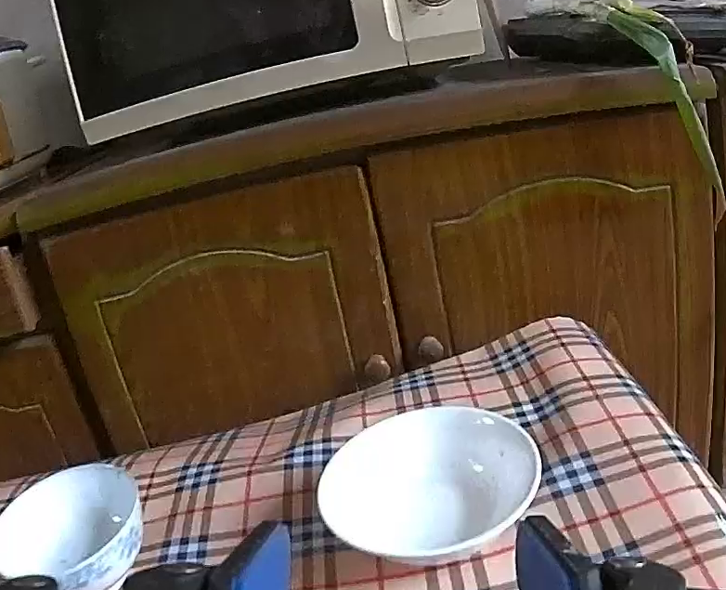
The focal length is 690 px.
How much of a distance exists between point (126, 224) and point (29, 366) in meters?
0.232

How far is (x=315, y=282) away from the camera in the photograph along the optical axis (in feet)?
2.412

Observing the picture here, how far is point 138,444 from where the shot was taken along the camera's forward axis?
0.805 m

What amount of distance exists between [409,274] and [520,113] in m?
0.204

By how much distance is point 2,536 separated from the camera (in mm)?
463

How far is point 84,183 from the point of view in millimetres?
700

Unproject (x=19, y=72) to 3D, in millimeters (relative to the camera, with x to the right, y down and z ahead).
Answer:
(-514, -343, 913)

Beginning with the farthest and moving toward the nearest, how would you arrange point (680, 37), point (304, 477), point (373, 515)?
point (680, 37)
point (304, 477)
point (373, 515)

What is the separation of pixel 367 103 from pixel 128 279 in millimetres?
319

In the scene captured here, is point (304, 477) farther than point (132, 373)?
No

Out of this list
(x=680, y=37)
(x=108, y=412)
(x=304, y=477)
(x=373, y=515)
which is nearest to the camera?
(x=373, y=515)

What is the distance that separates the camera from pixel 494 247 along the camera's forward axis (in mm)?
721

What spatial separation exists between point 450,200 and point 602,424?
287 millimetres

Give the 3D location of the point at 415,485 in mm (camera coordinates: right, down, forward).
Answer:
(39, 142, 503)

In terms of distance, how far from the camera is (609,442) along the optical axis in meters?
0.503

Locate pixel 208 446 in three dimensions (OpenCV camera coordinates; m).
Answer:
(-0.153, 0.146, 0.659)

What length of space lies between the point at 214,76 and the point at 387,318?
33.1 centimetres

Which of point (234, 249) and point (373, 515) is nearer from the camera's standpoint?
point (373, 515)

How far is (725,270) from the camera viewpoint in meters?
0.752

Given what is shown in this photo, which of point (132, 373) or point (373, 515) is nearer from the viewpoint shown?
point (373, 515)

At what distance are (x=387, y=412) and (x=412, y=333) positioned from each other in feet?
0.480

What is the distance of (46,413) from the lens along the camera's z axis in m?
0.802

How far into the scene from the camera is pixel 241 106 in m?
0.773
